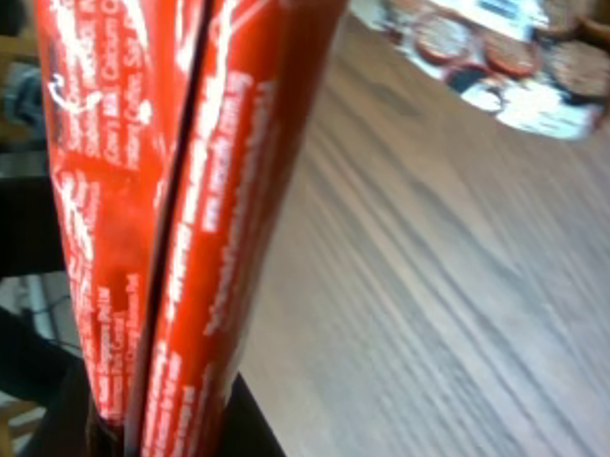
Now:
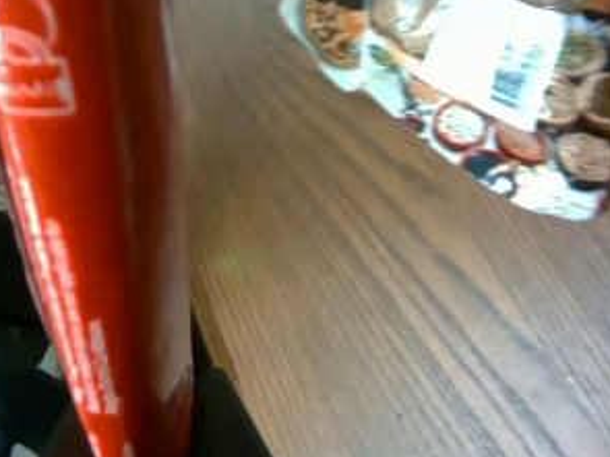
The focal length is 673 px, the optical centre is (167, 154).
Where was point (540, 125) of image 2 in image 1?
[533, 33]
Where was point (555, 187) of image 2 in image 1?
[545, 102]
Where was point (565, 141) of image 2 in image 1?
[560, 51]
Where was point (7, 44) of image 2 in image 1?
moved
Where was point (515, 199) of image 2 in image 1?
[500, 116]
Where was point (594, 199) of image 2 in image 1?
[586, 115]
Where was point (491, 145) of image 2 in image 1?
[476, 59]
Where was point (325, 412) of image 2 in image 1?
[289, 343]
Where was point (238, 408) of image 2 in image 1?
on the gripper
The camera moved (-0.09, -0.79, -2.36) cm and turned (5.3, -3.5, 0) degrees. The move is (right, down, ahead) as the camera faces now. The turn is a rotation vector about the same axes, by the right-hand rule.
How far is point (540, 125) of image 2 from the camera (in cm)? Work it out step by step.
Match in image 1: (533, 33)
Lens distortion: small
Without the rotation = (533, 33) rotated by (-5.3, 3.5, 0) degrees = (583, 93)
Parallax in x = 583 - 540 = 43 px
Pixels from centre = 583 - 167 = 416 px
Depth = (focal length * move right - pixels from centre * move ahead) / parallax = (673 * (-0.09) - 416 * (-2.36)) / 43 = (-60.57 - (-981.76)) / 43 = 921.19 / 43 = 21.4 cm
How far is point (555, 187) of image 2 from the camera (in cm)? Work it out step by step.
Match in image 1: (545, 102)
Lens distortion: small
Without the rotation = (545, 102) rotated by (-5.3, 3.5, 0) degrees = (600, 164)
Parallax in x = 600 - 555 = 45 px
Pixels from centre = 600 - 167 = 433 px
Depth = (focal length * move right - pixels from centre * move ahead) / parallax = (673 * (-0.09) - 433 * (-2.36)) / 45 = (-60.57 - (-1021.88)) / 45 = 961.31 / 45 = 21.4 cm
